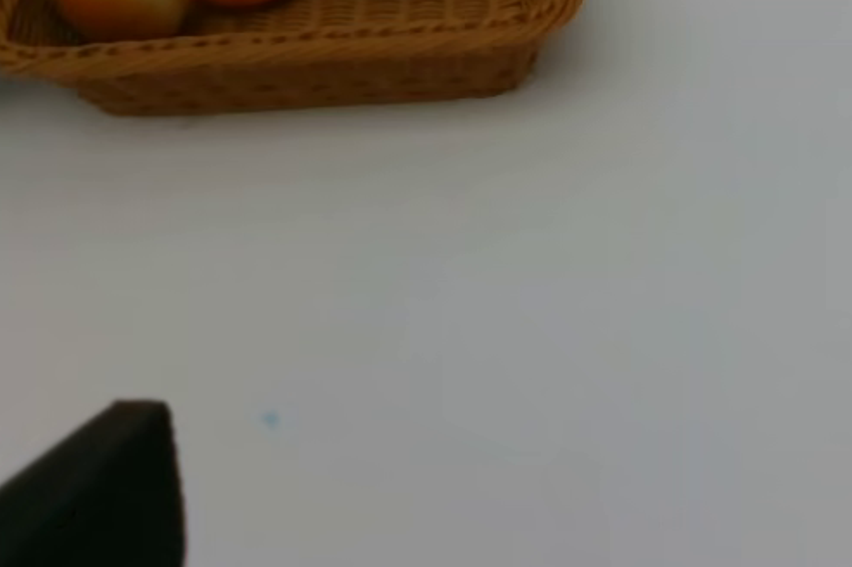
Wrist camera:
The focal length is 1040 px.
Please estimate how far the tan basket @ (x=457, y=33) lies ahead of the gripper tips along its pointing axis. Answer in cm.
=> 37.7 centimetres
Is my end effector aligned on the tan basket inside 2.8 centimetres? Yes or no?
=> no
